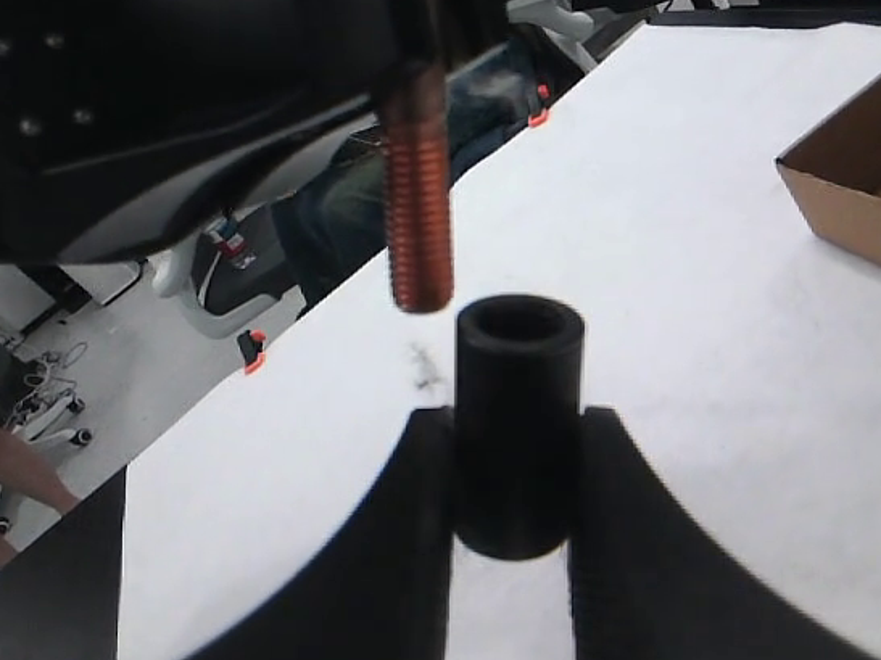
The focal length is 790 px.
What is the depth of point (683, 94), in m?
0.603
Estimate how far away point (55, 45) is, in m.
0.118
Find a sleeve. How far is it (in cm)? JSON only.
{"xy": [519, 383], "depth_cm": 10.0}
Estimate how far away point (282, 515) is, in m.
0.477
